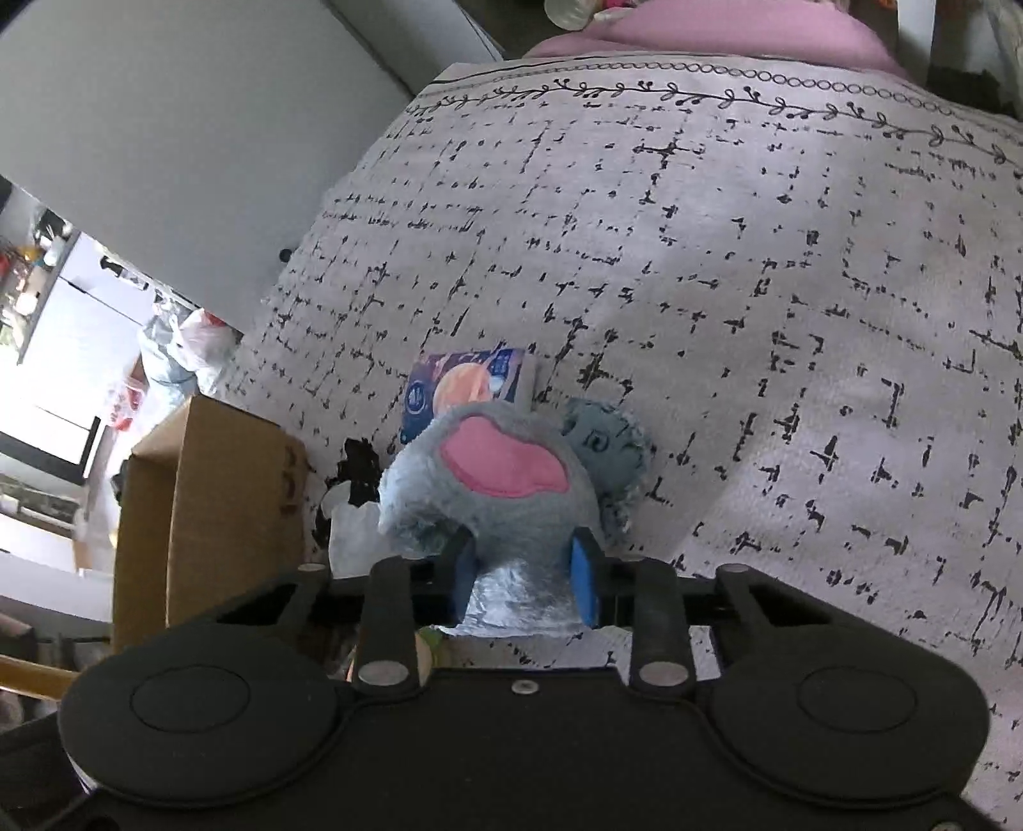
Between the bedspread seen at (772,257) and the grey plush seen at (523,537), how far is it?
Roughly 0.177 m in a straight line.
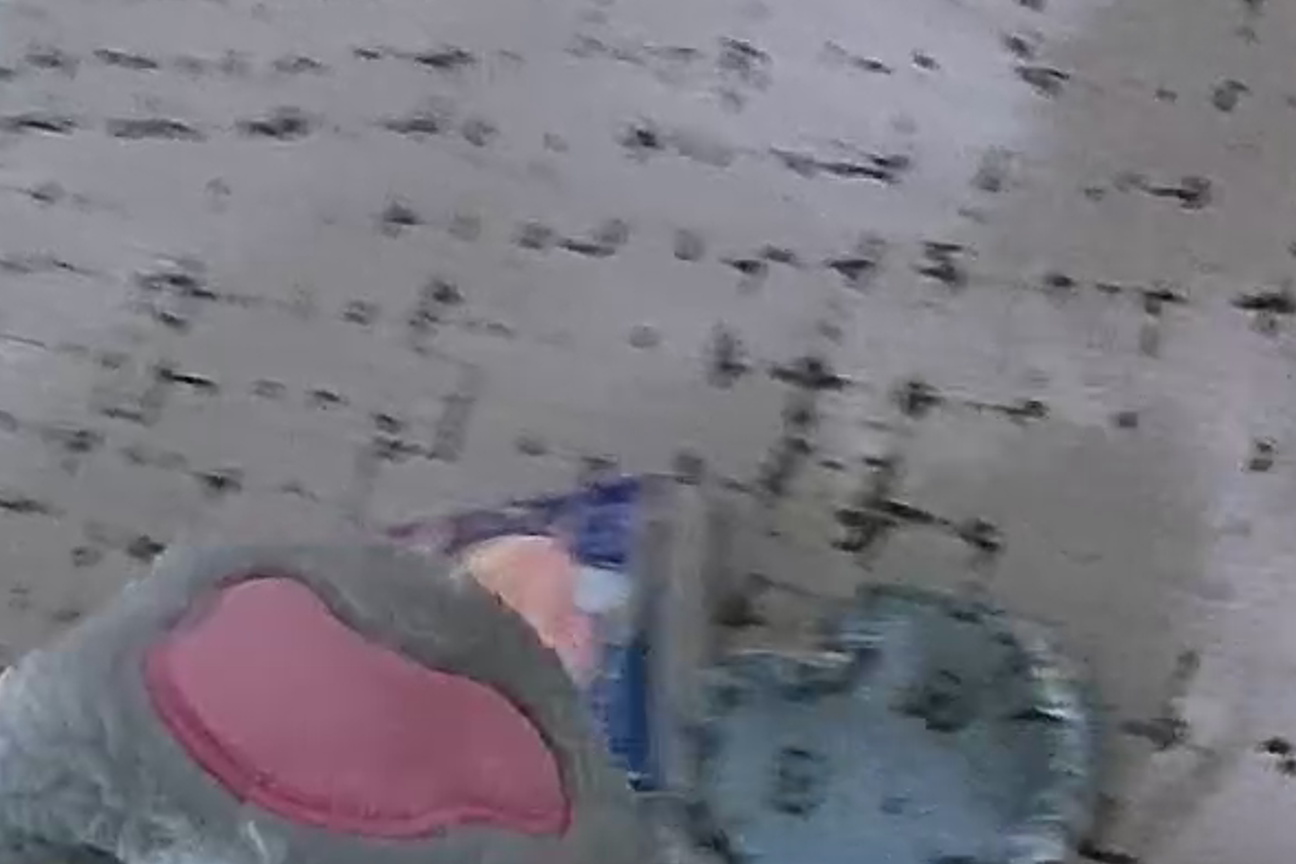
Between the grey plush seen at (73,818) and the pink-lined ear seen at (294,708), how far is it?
Roughly 0.024 m in a straight line.
